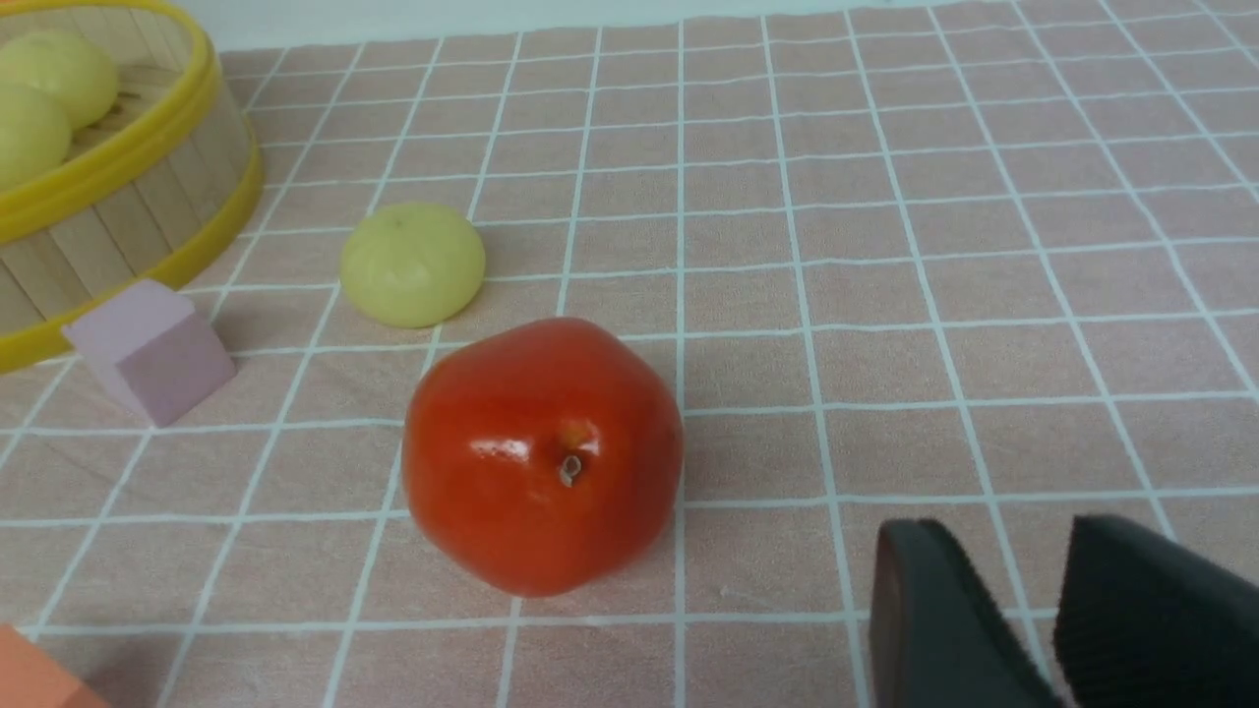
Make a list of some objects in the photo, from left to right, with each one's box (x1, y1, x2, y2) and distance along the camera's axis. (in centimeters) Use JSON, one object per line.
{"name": "yellow rimmed wooden basket", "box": [0, 0, 263, 374], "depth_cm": 36.7}
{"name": "yellow-green fruit", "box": [0, 30, 120, 130], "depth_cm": 42.5}
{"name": "yellow-green fruit", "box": [0, 84, 72, 192], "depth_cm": 39.7}
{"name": "light purple block", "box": [62, 280, 236, 427], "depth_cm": 30.9}
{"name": "yellow-green fruit", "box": [340, 203, 486, 328], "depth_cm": 33.8}
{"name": "red tomato", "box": [402, 318, 684, 597], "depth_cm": 21.8}

